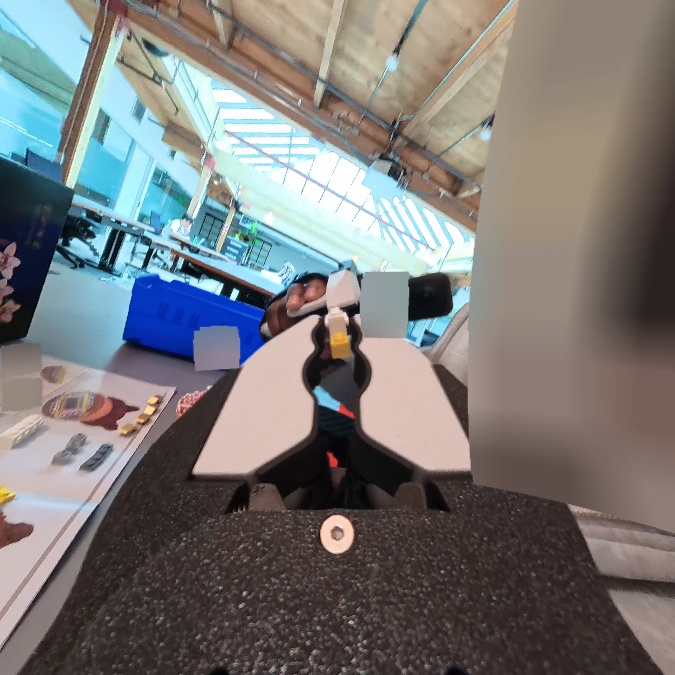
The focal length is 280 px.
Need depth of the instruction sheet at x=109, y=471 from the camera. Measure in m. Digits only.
0.222
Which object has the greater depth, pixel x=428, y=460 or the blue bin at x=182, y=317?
blue bin at x=182, y=317
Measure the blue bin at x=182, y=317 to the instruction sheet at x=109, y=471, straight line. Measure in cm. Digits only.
28.4
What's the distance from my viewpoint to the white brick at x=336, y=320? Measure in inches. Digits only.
5.3
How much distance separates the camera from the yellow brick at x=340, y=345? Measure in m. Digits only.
0.128
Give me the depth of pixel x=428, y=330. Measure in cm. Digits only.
376.1
